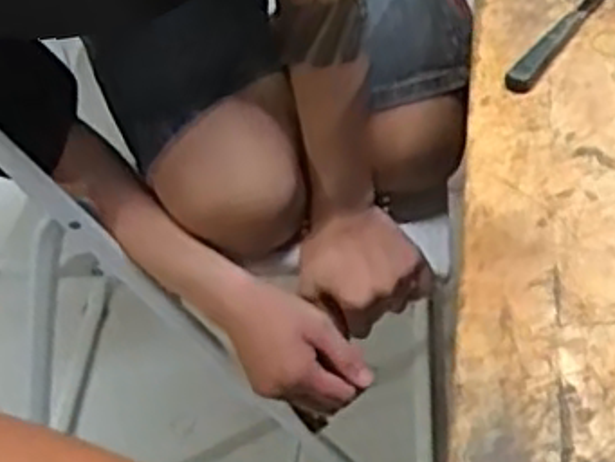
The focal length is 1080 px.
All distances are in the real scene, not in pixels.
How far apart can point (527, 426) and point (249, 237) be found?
47.0cm

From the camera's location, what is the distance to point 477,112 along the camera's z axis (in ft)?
1.993

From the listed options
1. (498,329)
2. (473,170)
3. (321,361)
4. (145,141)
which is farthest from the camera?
(145,141)

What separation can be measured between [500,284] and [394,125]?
38.6 cm

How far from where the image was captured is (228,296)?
853 millimetres

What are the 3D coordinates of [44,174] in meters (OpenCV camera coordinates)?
(-0.201, -0.044, 0.847)

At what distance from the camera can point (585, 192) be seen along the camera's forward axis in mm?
560

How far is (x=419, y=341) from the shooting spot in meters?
1.360

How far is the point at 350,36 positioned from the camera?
798 millimetres

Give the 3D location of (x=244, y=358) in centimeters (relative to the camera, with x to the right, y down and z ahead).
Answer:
(-4.9, 10.0, 86.2)

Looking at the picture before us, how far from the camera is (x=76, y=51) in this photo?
3.286ft

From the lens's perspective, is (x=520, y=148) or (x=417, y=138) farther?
(x=417, y=138)

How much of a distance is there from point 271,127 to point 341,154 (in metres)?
0.062

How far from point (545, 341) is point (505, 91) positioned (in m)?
0.187

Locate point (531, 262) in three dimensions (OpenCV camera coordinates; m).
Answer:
(0.110, 0.015, 0.524)

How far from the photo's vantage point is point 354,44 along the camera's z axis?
803mm

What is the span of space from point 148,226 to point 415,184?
0.809 ft

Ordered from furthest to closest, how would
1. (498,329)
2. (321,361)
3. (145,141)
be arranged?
(145,141)
(321,361)
(498,329)

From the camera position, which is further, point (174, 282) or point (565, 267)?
point (174, 282)

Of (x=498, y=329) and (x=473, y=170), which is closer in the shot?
(x=498, y=329)

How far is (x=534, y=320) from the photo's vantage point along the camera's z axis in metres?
0.496

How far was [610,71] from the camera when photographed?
62.7cm
